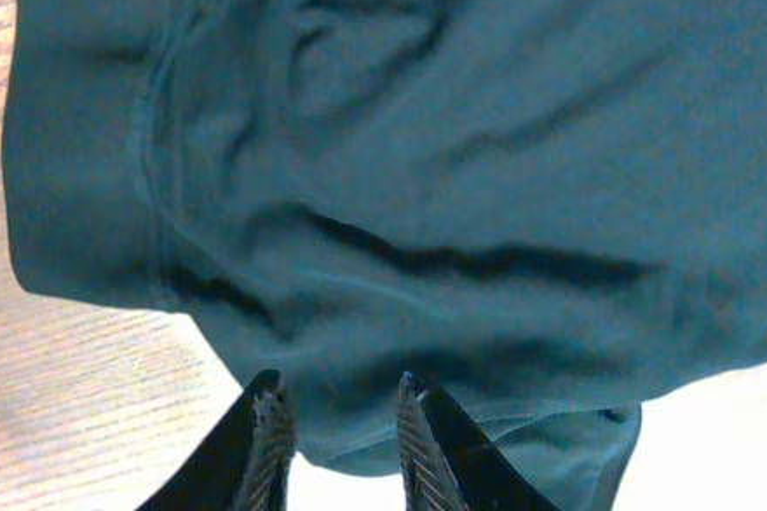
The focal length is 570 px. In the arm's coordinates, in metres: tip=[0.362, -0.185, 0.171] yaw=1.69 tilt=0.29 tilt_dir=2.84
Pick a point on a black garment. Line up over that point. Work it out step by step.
Black garment: pixel (455, 129)
Spot straight below the gripper: (296, 197)
Gap right in the picture ~ 0.075 m
Gap up in the picture ~ 0.032 m
Picture right, in the arm's axes = (cos(yaw), sin(yaw)) = (cos(1.69), sin(1.69)) = (-0.119, 0.993)
Picture up, in the arm's axes = (-sin(yaw), cos(yaw)) = (-0.993, -0.119)
Move = gap right * picture right + gap up * picture up = 0.075 * (-0.119, 0.993) + 0.032 * (-0.993, -0.119) = (-0.041, 0.071) m
Target = tip + move = (0.362, -0.185) + (-0.041, 0.071) = (0.321, -0.114) m
Distance to move = sqrt((-0.041)**2 + 0.071**2) = 0.082 m
Lined up before moving (within 0.02 m)? 0.082 >= 0.02, so no
